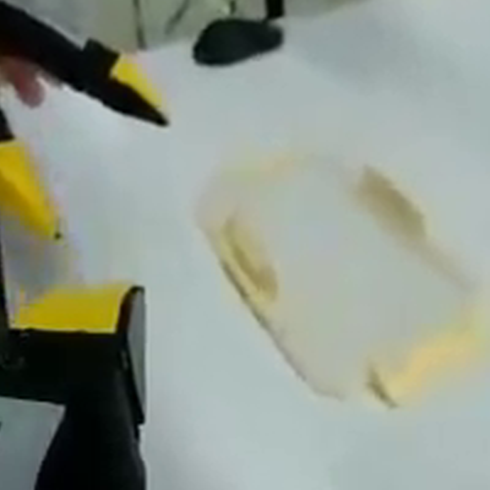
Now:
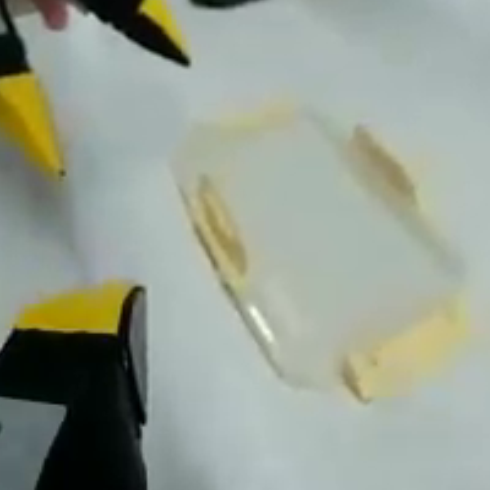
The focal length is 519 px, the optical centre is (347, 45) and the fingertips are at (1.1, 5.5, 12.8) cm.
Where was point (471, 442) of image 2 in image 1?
out of view
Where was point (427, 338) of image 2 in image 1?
[446, 349]
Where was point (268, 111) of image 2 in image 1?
[279, 158]
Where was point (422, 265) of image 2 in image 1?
[436, 285]
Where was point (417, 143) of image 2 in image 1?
[419, 176]
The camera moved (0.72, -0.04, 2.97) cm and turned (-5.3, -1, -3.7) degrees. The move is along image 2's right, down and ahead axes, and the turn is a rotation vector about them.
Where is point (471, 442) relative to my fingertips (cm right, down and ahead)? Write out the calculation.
Match in image 1: out of view, so can't triangulate
Depth by eye ≈ 16.2 cm
Right of the camera ≈ 5.1 cm
Down from the camera ≈ 16.3 cm
Offset = (right, down, depth) − fingertips = (5.1, 16.3, 16.2) − (1.1, 5.5, 12.8) = (4.0, 10.8, 3.4) cm
Is that point where the fingertips would close? no
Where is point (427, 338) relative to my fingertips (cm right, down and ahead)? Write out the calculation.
Match in image 1: (446, 349)
Lens distortion: too large to triangulate
Depth by eye ≈ 20.6 cm
Right of the camera ≈ 3.6 cm
Down from the camera ≈ 13.3 cm
Offset = (right, down, depth) − fingertips = (3.6, 13.3, 20.6) − (1.1, 5.5, 12.8) = (2.5, 7.8, 7.8) cm
Is that point where the fingertips would close? no
